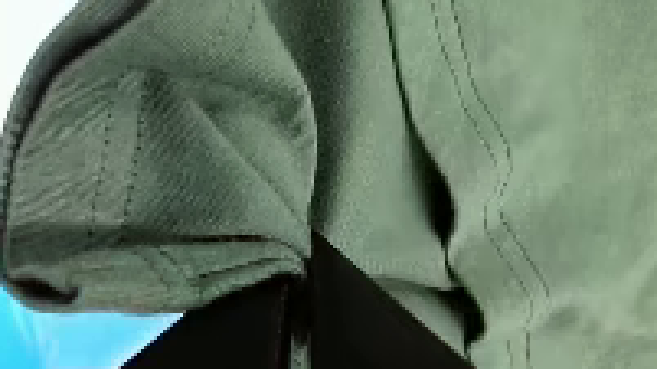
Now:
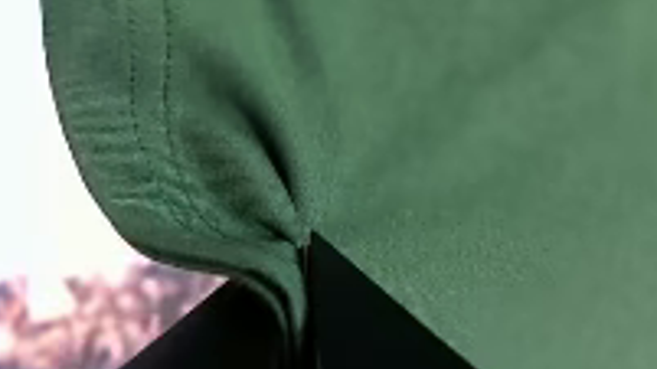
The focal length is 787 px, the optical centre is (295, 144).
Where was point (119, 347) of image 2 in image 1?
out of view
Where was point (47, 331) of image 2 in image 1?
out of view
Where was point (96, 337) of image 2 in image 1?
out of view
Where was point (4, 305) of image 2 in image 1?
out of view
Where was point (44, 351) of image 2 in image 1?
out of view
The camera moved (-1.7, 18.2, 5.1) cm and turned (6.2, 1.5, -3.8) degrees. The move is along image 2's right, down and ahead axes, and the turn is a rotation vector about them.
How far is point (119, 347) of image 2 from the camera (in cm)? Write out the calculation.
Same point in image 1: out of view, so can't triangulate
Depth by eye ≈ 19.3 cm
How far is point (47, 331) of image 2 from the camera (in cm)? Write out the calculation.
Same point in image 1: out of view, so can't triangulate
Depth by eye ≈ 18.6 cm
